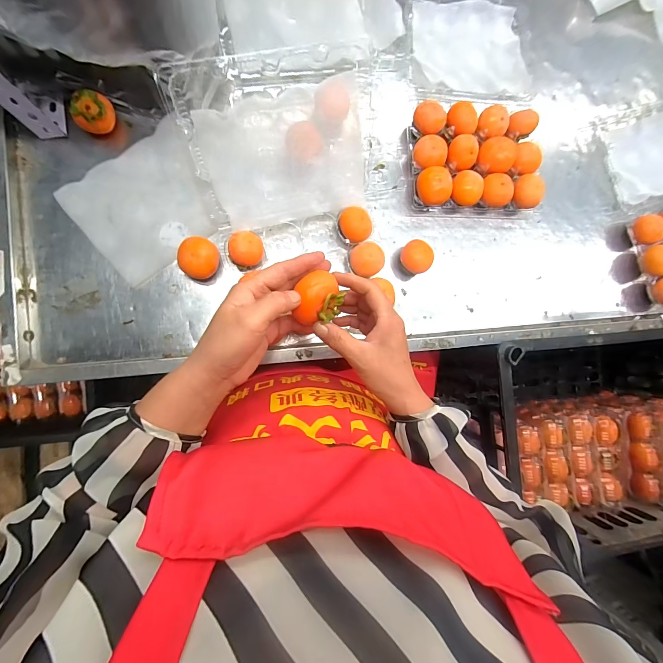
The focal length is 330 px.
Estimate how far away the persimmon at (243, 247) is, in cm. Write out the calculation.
Edge pixels: (245, 230), (245, 269)
Actual size ≈ 5.4 cm
Size in pixels = 269 − 230 = 39 px
Distance = focal length × actual size / size in pixels = 330 × 5.4 / 39 = 45.7 cm
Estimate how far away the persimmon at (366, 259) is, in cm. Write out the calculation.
Edge pixels: (366, 241), (366, 278)
Actual size ≈ 5.4 cm
Size in pixels = 278 − 241 = 37 px
Distance = focal length × actual size / size in pixels = 330 × 5.4 / 37 = 48.2 cm
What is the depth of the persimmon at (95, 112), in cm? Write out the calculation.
Edge pixels: (69, 112), (115, 112)
Actual size ≈ 5.9 cm
Size in pixels = 115 − 69 = 46 px
Distance = focal length × actual size / size in pixels = 330 × 5.9 / 46 = 42.3 cm
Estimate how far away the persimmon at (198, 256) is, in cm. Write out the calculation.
Edge pixels: (198, 236), (198, 281)
Actual size ≈ 6.0 cm
Size in pixels = 281 − 236 = 45 px
Distance = focal length × actual size / size in pixels = 330 × 6.0 / 45 = 44.0 cm
